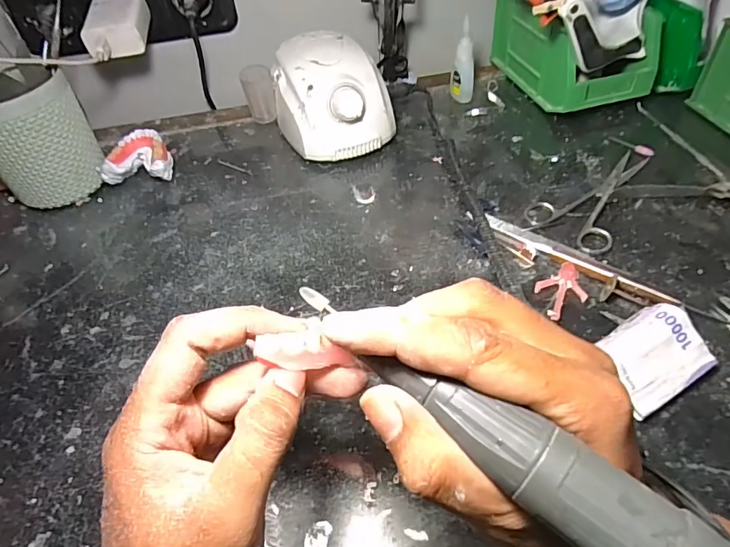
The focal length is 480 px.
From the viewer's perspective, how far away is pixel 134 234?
0.43m

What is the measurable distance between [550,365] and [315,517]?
0.17 m

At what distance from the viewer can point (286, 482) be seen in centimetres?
27.5

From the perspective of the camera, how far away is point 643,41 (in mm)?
477

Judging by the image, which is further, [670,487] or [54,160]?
[54,160]

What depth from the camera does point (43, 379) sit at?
332 millimetres

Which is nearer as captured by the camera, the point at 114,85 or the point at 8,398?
the point at 8,398

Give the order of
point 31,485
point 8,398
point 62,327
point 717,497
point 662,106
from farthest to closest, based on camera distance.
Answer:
point 662,106
point 62,327
point 8,398
point 31,485
point 717,497

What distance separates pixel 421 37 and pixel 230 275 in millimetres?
389

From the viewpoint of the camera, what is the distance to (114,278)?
393 mm

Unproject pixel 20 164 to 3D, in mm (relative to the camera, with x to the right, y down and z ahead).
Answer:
(-299, -95, 413)

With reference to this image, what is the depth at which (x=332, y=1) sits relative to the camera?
22.35 inches

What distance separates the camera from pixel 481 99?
54.8 cm

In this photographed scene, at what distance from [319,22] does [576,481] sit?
0.58m

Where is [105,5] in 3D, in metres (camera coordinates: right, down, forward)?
(-0.250, -0.259, 0.461)

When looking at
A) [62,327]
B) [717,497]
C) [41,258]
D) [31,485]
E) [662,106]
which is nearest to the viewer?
[717,497]

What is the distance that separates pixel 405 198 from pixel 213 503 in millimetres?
326

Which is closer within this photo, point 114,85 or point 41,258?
point 41,258

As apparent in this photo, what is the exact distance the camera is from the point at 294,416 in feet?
0.58

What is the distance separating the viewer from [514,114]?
0.52 meters

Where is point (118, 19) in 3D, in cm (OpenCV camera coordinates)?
(-23.1, -23.7, 44.6)

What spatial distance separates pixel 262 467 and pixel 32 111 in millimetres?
389

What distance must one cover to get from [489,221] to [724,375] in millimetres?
193
